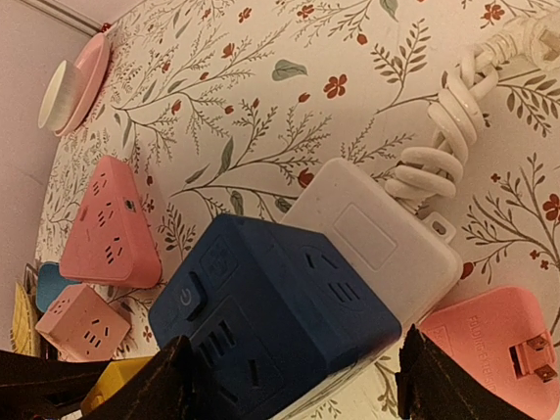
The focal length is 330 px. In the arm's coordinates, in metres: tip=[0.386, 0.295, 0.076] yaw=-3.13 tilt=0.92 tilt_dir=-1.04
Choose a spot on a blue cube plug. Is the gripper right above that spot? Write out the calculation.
Blue cube plug: pixel (276, 314)
Where the gripper would land: (298, 354)
Offset right in the picture ≈ 0.006 m (measured parallel to the ground, though from here the point appears left of the landing spot)
Offset up in the picture ≈ 0.014 m
Picture right, in the arm's axes = (cos(yaw), sin(yaw)) = (cos(-3.13), sin(-3.13)) = (-1.000, -0.012)
Picture up, in the arm's axes = (-sin(yaw), cos(yaw)) = (0.012, -1.000)
Move = offset right × picture right + offset up × picture up = 0.006 × (-1.000, -0.012) + 0.014 × (0.012, -1.000) = (-0.006, -0.014) m
New position = tip + move = (0.386, 0.295) + (-0.006, -0.014) = (0.380, 0.281) m
Length of the move = √((-0.006)² + (-0.014)²) = 0.015 m
Lined up (within 0.02 m)? 0.015 < 0.02, so yes
